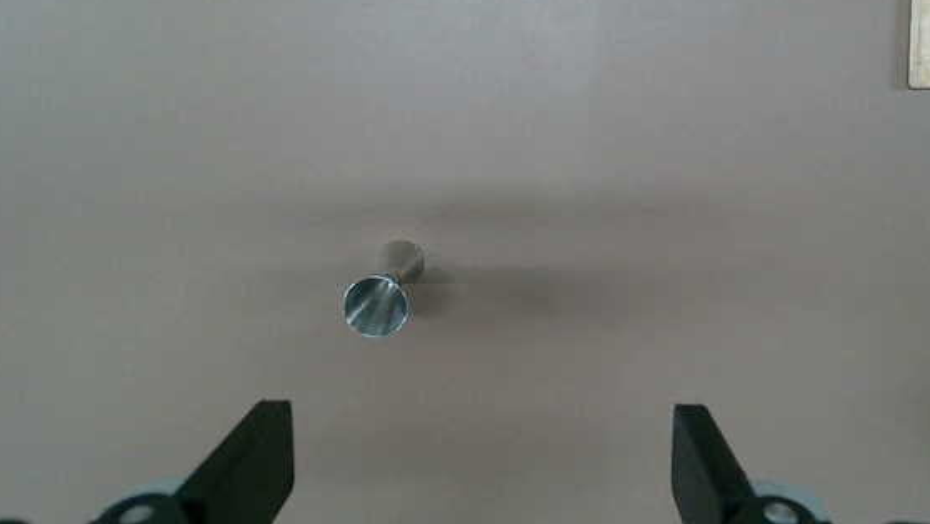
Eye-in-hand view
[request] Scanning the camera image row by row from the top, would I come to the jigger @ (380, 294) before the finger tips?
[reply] Yes.
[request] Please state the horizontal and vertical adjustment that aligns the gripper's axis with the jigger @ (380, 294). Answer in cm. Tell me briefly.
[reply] It's 10.1cm to the left and 6.0cm down.
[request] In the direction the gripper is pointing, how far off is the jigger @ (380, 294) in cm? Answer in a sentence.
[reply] Along the gripper's pointing direction, the jigger @ (380, 294) lies ahead of the fingertips by 31.9cm.
